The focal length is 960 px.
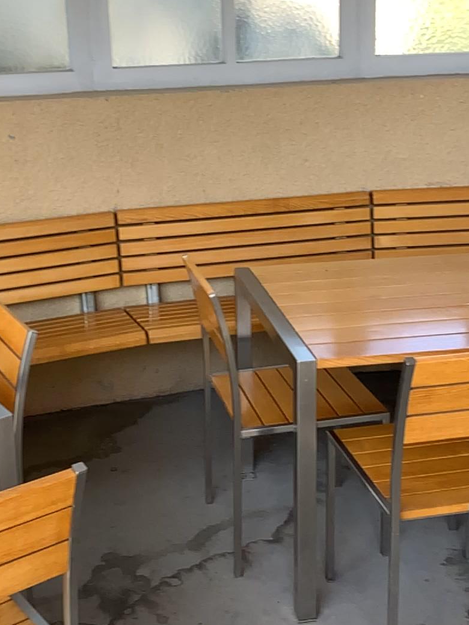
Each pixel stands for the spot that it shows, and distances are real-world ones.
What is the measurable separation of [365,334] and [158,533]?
3.23 feet

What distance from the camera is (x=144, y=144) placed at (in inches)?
149

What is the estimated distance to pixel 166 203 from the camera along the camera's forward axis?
12.6ft

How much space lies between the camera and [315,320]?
8.59ft

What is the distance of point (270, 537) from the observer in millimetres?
3024

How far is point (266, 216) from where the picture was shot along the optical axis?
3935mm

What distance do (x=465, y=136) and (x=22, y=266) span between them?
192cm

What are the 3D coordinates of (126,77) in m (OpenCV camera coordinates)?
(-0.43, -0.94, 3.80)

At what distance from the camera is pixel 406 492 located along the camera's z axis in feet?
7.83

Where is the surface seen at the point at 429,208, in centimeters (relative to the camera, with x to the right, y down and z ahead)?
(82, -44, 407)

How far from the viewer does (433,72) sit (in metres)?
4.03

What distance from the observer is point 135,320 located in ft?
11.7

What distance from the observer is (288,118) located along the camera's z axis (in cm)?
393

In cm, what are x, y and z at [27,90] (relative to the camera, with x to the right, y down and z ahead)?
(-80, -85, 364)
